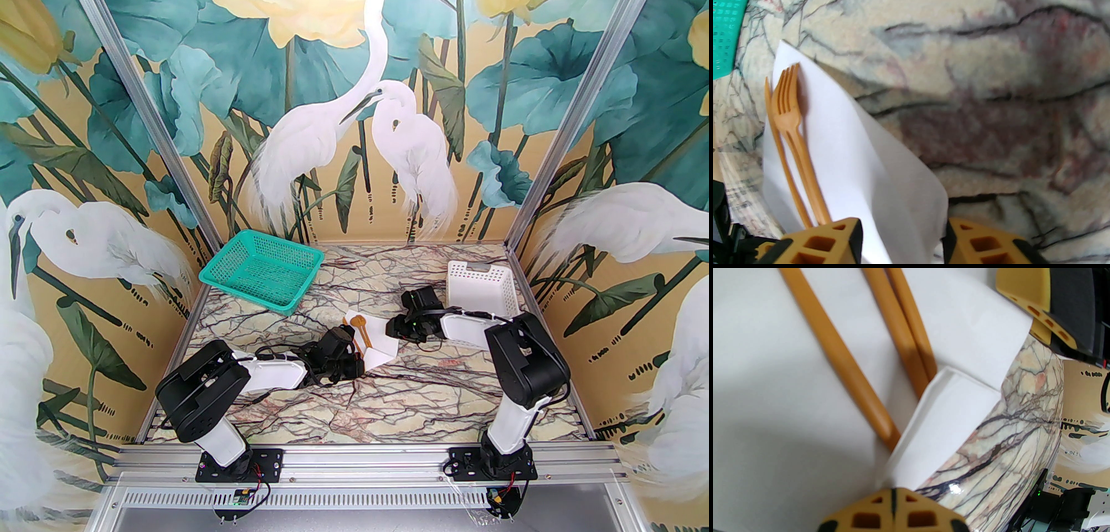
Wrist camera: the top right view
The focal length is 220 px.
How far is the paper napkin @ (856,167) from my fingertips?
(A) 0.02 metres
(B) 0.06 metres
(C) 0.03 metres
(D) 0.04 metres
(D)
